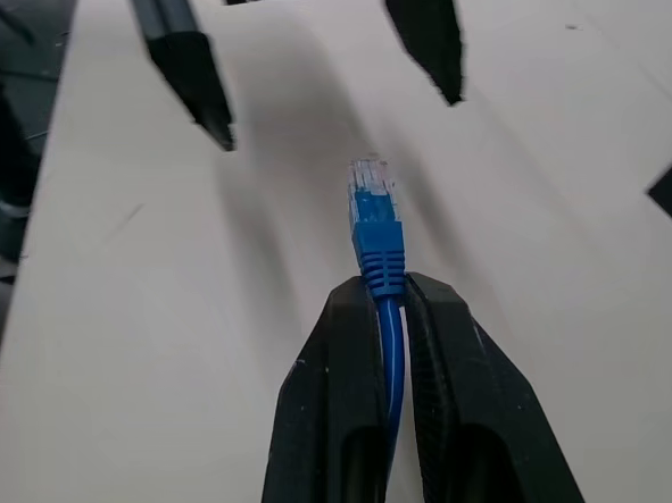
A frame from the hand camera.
<question>The spot at x=57, y=149 farther than the spot at x=271, y=484 by (cm)? Answer in a sentence.</question>
<answer>The spot at x=57, y=149 is farther by 17.2 cm.</answer>
<question>Of the spot at x=206, y=56 and the spot at x=240, y=367, which is a longer way from the camera? Answer in a sentence.</question>
<answer>The farther one is the spot at x=240, y=367.</answer>
<question>how far away is the spot at x=361, y=288 from the camera in this shot
In cm, please. Tell me briefly.</question>
<answer>Roughly 9.1 cm.</answer>
<question>Camera-to-spot at x=308, y=85 range (cm)? Tell me briefly.</question>
<answer>Approximately 26.2 cm.</answer>
<question>camera to the spot at x=474, y=370 distance pls
In cm, please. Tell me briefly.</question>
<answer>Roughly 6.5 cm.</answer>
